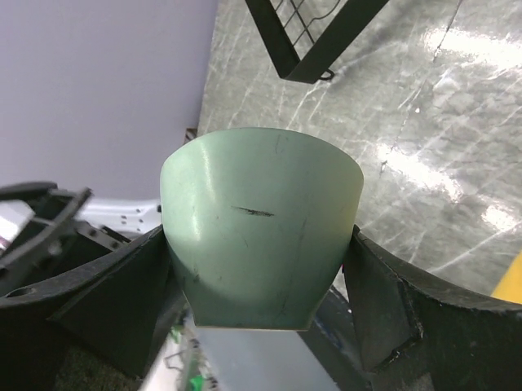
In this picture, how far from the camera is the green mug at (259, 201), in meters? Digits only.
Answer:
0.103
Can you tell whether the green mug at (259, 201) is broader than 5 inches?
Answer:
no
